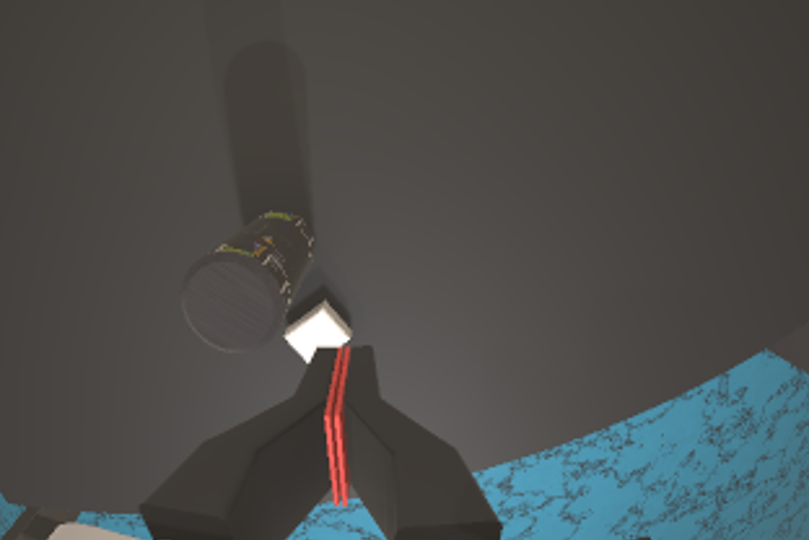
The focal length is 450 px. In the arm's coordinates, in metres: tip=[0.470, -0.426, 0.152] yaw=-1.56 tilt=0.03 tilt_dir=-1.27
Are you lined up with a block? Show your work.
Block: pixel (317, 331)
Where the gripper would land: (361, 222)
Gap right in the image ≈ -0.035 m
Gap up in the image ≈ -0.079 m
Image right, in the arm's axes = (cos(yaw), sin(yaw)) = (cos(-1.56), sin(-1.56)) = (0.011, -1.000)
Image up, in the arm's axes = (-sin(yaw), cos(yaw)) = (1.000, 0.011)
Move = gap right × image right + gap up × image up = -0.035 × (0.011, -1.000) + (-0.079) × (1.000, 0.011) = (-0.079, 0.034) m
New position = tip + move = (0.470, -0.426) + (-0.079, 0.034) = (0.391, -0.392) m
Distance to move = √((-0.079)² + 0.034²) = 0.086 m
Lined up (within 0.02 m)? 0.086 ≥ 0.02, so no
